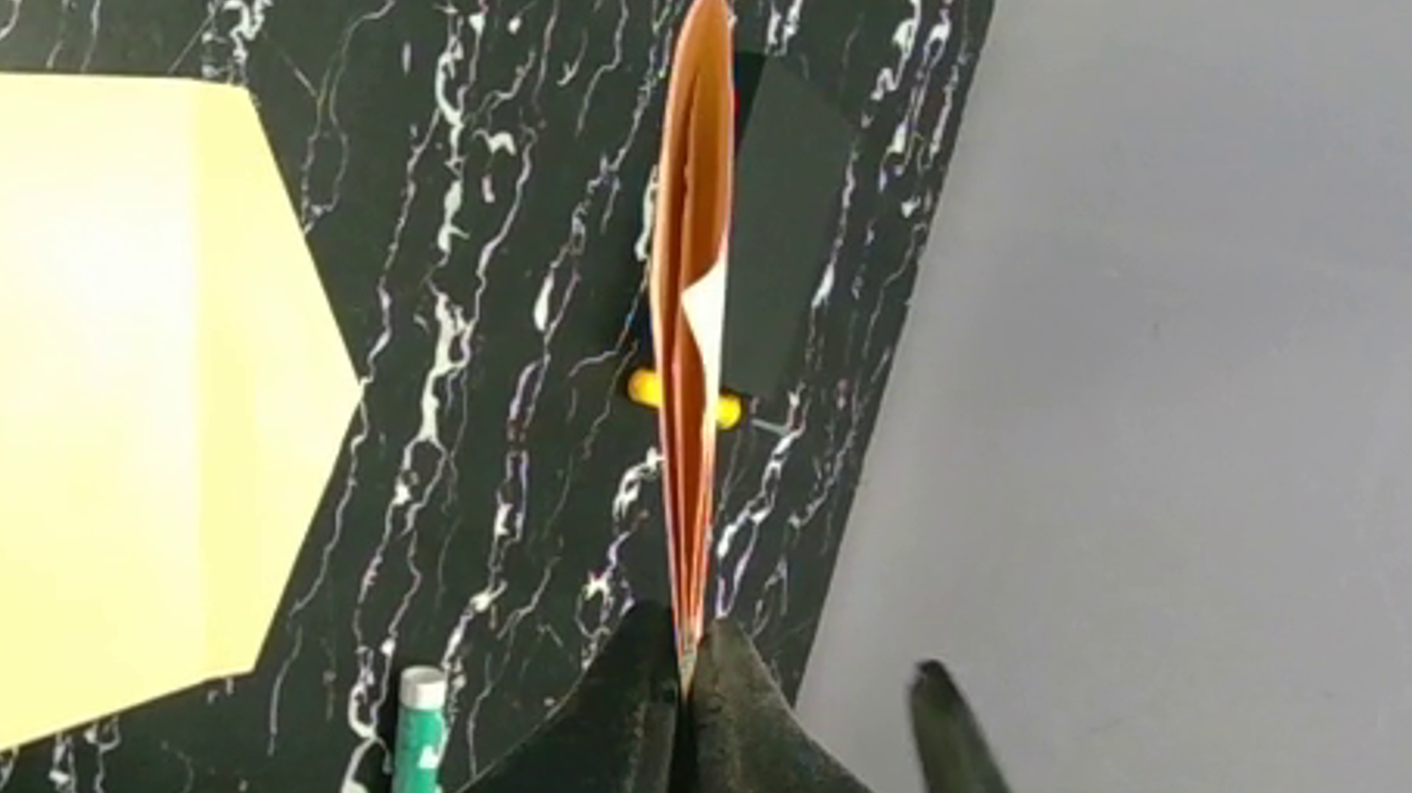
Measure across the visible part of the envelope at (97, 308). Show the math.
True span ~ 21.8 cm
Edges: (72, 75), (139, 700)
Span in pixels = sqrt((139 - 72)**2 + (700 - 75)**2) = 629 px
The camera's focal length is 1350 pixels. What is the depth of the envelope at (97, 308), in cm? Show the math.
Distance from the camera = focal length * true span / span in pixels = 1350 * 21.8 / 629 = 46.8 cm
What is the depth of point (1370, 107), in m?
0.799
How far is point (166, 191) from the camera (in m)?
0.447
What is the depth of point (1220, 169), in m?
0.845
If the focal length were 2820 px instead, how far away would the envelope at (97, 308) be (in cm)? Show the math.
Distance from the camera = focal length * true span / span in pixels = 2820 * 21.8 / 629 = 97.7 cm
